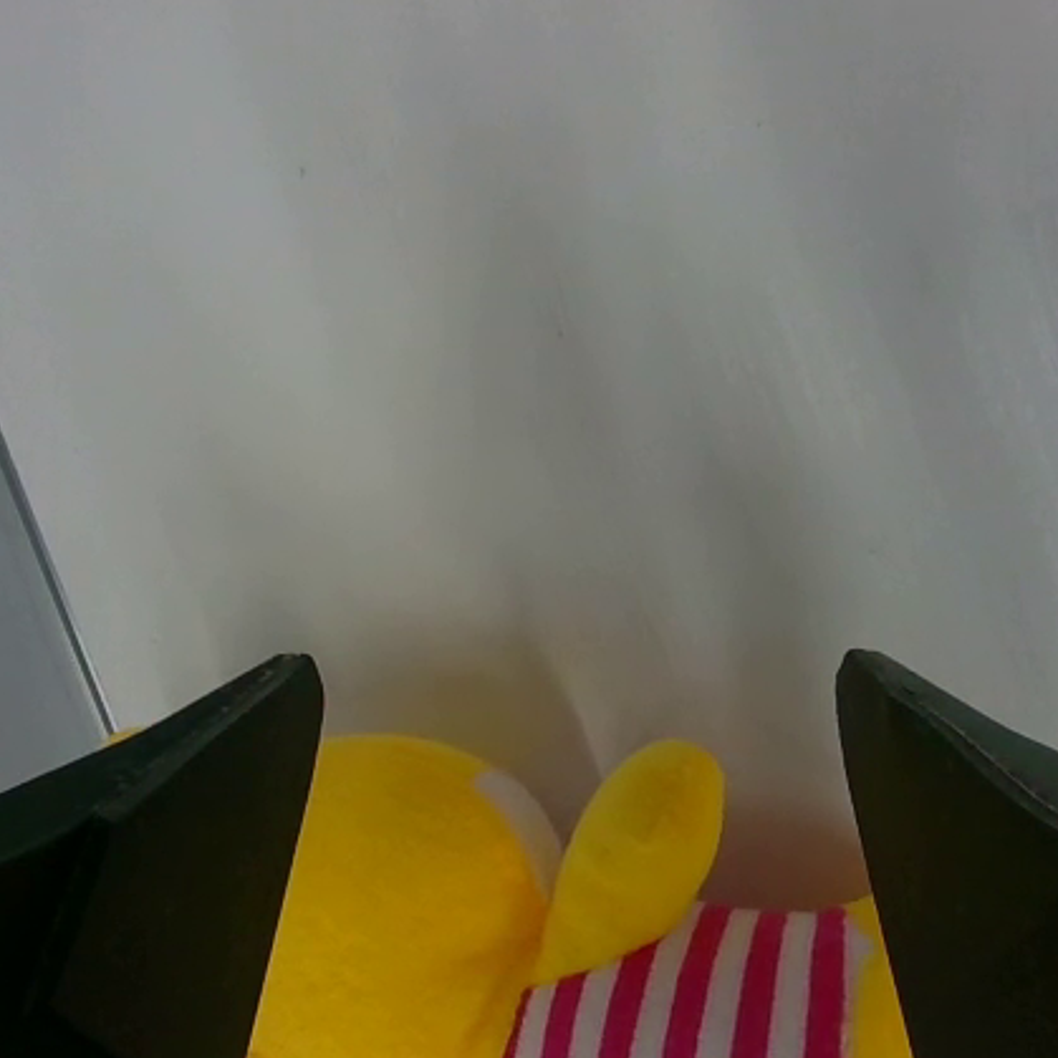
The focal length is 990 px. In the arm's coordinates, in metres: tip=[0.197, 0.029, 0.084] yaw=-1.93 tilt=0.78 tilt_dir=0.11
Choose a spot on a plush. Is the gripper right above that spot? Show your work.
Plush: at (491, 991)
Spot straight below the gripper: (715, 583)
Gap right in the image ≈ -0.023 m
Gap up in the image ≈ -0.066 m
Image right, in the arm's axes = (cos(yaw), sin(yaw)) = (cos(-1.93), sin(-1.93)) = (-0.352, -0.936)
Image up, in the arm's axes = (-sin(yaw), cos(yaw)) = (0.936, -0.352)
Move = gap right · image right + gap up · image up = -0.023 · (-0.352, -0.936) + (-0.066) · (0.936, -0.352) = (-0.054, 0.045) m
Goal = tip + move = (0.197, 0.029) + (-0.054, 0.045) = (0.143, 0.074) m
Length of the move = √((-0.054)² + 0.045²) = 0.070 m
Lined up (within 0.02 m)? 0.070 ≥ 0.02, so no
